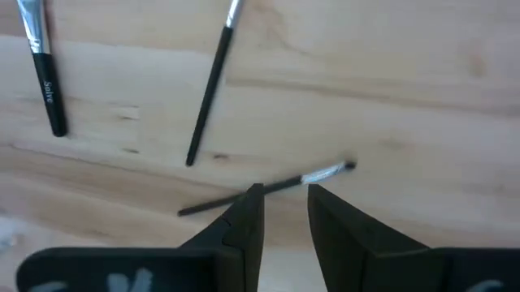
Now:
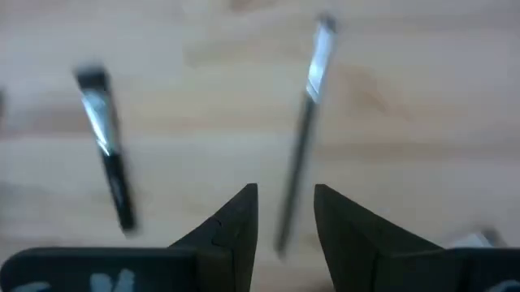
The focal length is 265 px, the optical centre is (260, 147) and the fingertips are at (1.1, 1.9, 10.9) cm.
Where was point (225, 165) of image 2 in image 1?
[150, 81]
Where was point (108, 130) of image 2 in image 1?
[40, 29]
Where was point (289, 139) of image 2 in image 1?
[209, 61]
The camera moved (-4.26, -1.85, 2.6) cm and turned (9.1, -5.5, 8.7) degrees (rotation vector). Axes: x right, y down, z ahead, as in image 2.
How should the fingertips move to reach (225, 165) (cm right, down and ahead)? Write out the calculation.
Match in image 1: (150, 81)
Lens distortion: small
With the camera's turn undone = (150, 81) rotated by (-9.1, 5.5, -8.7) degrees = (176, 140)
Shift in x = 176 - 225 = -49 px
Pixels from centre = 176 - 260 = -84 px
Depth = (focal length * move right - pixels from centre * move ahead) / shift = (265 * (-4.26) - (-84) * 2.6) / (-49) = (-1128.9 - (-218.4)) / (-49) = -910.5 / (-49) = 18.6 cm
Right of the camera = (x - centre x) * depth / focal length = (225 - 260) * 18.6 / 265 = -2.5 cm
Down from the camera = (y - centre y) * depth / focal length = (165 - 147) * 18.6 / 265 = 1.3 cm
From the fingertips = (right, down, depth) - fingertips = (-2.5, 1.3, 18.6) - (1.1, 1.9, 10.9) = (-3.6, -0.6, 7.7) cm
Between the fingers? no
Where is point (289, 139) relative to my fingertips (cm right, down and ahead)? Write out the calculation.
Match in image 1: (209, 61)
Lens distortion: small
With the camera's turn undone = (209, 61) rotated by (-9.1, 5.5, -8.7) degrees = (228, 113)
Shift in x = 228 - 289 = -61 px
Pixels from centre = 228 - 260 = -32 px
Depth = (focal length * move right - pixels from centre * move ahead) / shift = (265 * (-4.26) - (-32) * 2.6) / (-61) = (-1128.9 - (-83.2)) / (-61) = -1045.7 / (-61) = 17.1 cm
Right of the camera = (x - centre x) * depth / focal length = (289 - 260) * 17.1 / 265 = 1.9 cm
Down from the camera = (y - centre y) * depth / focal length = (139 - 147) * 17.1 / 265 = -0.5 cm
From the fingertips = (right, down, depth) - fingertips = (1.9, -0.5, 17.1) - (1.1, 1.9, 10.9) = (0.8, -2.4, 6.2) cm
Between the fingers? no
